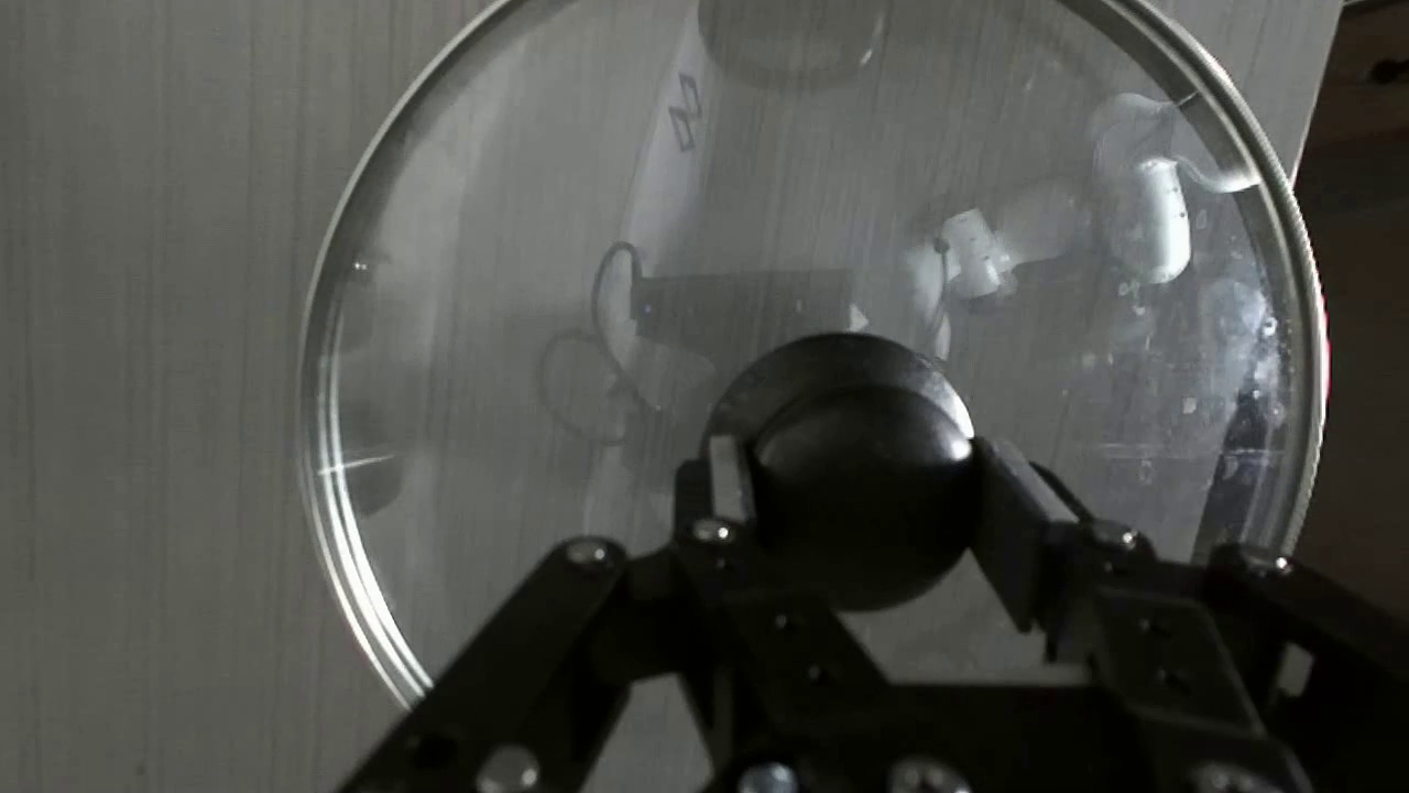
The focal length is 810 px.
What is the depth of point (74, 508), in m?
0.22
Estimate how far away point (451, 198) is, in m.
0.20
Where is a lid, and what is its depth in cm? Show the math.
Pixel: (677, 183)
Opposite edges: (302, 378), (1292, 202)
Apparent span = sqrt((1292 - 302)^2 + (378 - 202)^2) = 1006 px
True span: about 25.5 cm
Depth = focal length * true span / apparent span = 810 * 25.5 / 1006 = 20.5 cm
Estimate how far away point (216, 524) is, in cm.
22.6
